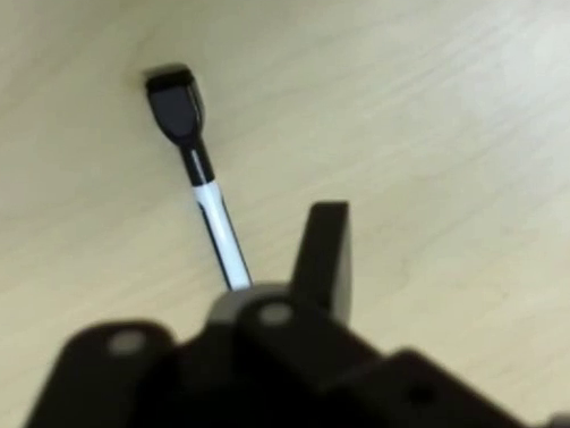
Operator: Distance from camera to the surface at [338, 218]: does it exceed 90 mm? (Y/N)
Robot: Y
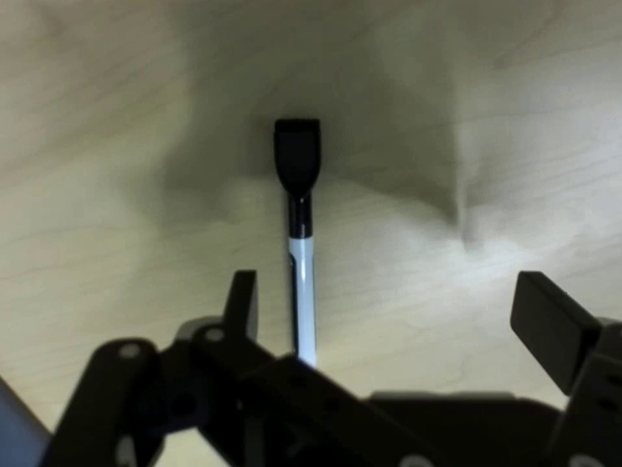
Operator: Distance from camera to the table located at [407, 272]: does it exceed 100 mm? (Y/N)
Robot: Y
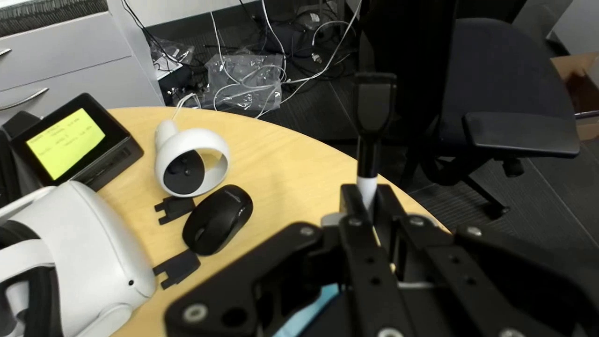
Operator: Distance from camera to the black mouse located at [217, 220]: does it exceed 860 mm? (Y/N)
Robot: N
